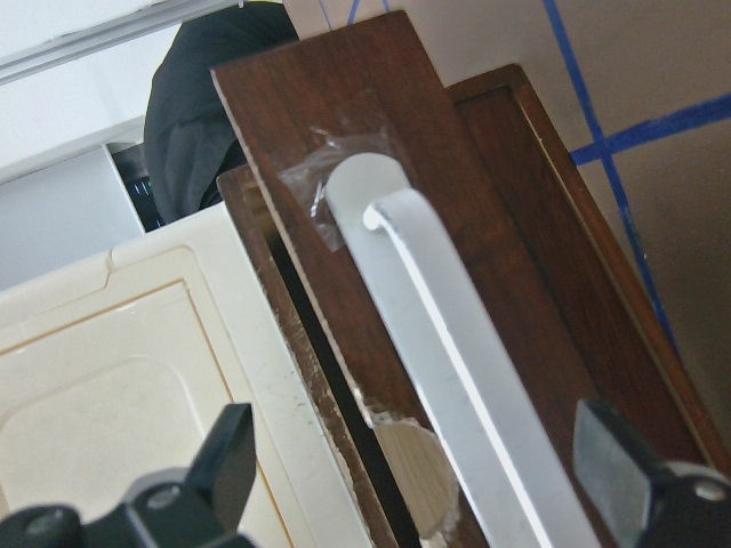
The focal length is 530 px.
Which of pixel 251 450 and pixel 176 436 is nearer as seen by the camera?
pixel 251 450

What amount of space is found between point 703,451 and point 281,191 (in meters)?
0.281

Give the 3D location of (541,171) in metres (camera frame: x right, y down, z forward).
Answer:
(0.103, -0.062, 0.330)

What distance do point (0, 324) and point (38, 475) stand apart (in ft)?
0.273

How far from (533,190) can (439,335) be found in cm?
19.6

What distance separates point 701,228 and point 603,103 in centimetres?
8.3

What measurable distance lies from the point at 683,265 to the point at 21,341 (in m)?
0.357

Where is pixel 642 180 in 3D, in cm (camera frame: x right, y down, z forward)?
(14.2, -4.9, 28.4)

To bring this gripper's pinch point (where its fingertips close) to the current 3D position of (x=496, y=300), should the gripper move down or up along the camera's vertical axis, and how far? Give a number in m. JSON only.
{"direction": "up", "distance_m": 0.027}

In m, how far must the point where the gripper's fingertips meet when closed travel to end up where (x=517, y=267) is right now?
0.092

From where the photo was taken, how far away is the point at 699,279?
0.903 feet

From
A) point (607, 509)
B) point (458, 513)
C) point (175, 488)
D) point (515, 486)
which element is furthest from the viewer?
point (458, 513)

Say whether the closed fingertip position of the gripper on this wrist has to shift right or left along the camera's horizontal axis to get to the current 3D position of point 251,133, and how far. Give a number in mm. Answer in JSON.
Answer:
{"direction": "left", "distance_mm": 58}

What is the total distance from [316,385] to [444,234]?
161mm

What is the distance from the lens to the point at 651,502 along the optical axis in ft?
0.341

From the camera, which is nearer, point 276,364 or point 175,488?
point 175,488

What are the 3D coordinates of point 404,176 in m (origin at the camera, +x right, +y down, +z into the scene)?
(0.011, -0.034, 0.189)

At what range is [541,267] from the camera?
0.319 meters

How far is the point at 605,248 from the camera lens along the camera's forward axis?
12.74 inches

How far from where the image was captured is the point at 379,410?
197 millimetres

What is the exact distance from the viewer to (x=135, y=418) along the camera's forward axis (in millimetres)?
292

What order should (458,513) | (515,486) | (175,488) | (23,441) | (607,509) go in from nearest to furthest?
(175,488) → (607,509) → (515,486) → (458,513) → (23,441)

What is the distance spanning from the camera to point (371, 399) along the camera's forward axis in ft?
0.645

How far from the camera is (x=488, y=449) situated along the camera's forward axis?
0.158 meters

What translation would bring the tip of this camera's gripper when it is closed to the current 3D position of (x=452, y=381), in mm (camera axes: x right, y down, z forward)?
(12, -5, 3)

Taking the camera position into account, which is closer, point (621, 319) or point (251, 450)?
point (251, 450)

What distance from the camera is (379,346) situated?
19.8 cm
